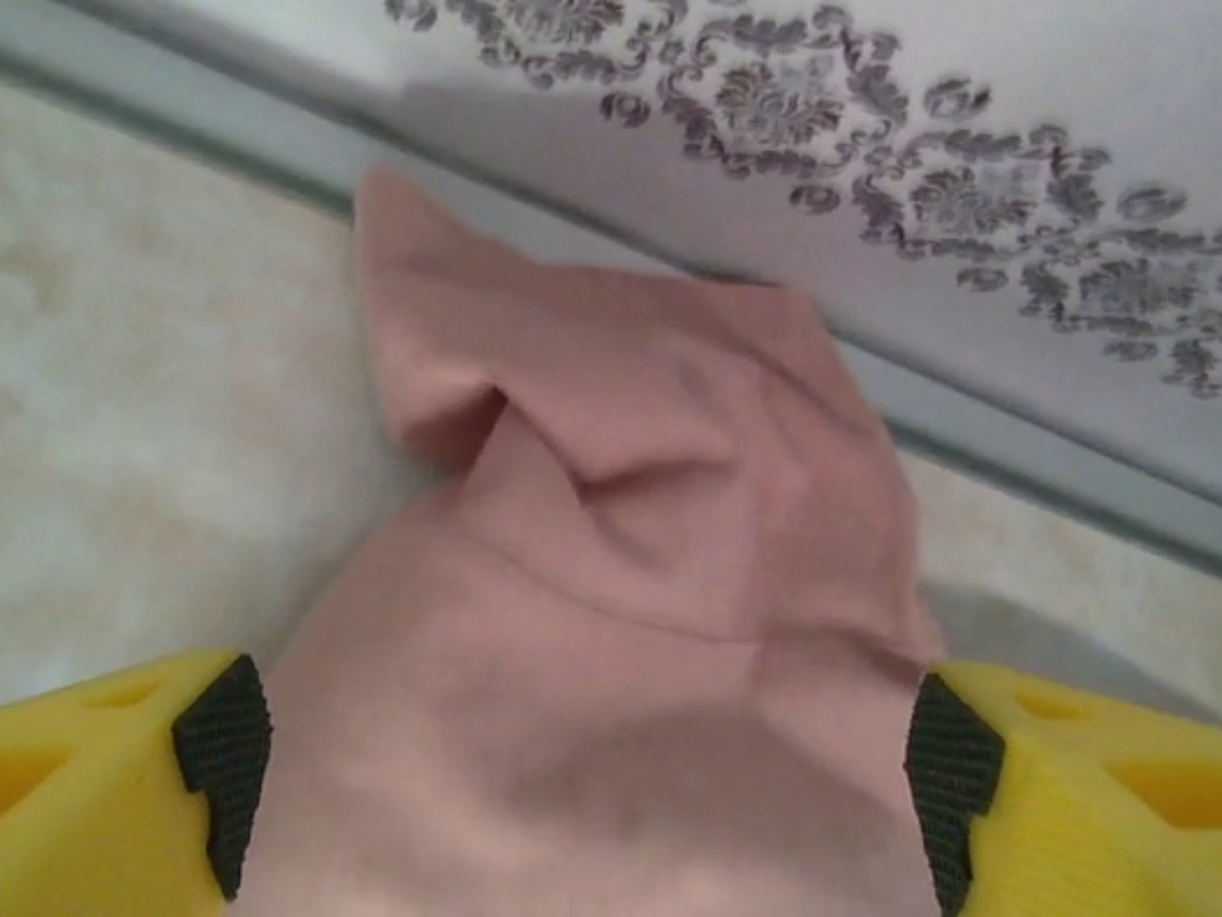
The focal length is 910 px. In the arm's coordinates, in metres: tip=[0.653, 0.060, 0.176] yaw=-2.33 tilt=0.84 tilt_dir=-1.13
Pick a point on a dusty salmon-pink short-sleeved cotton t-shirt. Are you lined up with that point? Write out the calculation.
Dusty salmon-pink short-sleeved cotton t-shirt: pixel (642, 501)
Going straight down, the gripper lands at: (385, 677)
Offset right in the picture ≈ 0.063 m
Offset up in the picture ≈ 0.044 m
Picture right, in the arm's axes = (cos(yaw), sin(yaw)) = (cos(-2.33), sin(-2.33)) = (-0.688, -0.725)
Picture up, in the arm's axes = (-sin(yaw), cos(yaw)) = (0.725, -0.688)
Move = offset right × picture right + offset up × picture up = 0.063 × (-0.688, -0.725) + 0.044 × (0.725, -0.688) = (-0.011, -0.076) m
Target = tip + move = (0.653, 0.060) + (-0.011, -0.076) = (0.642, -0.016) m
Distance to move = √((-0.011)² + (-0.076)²) = 0.077 m
Lined up (within 0.02 m)? 0.077 ≥ 0.02, so no
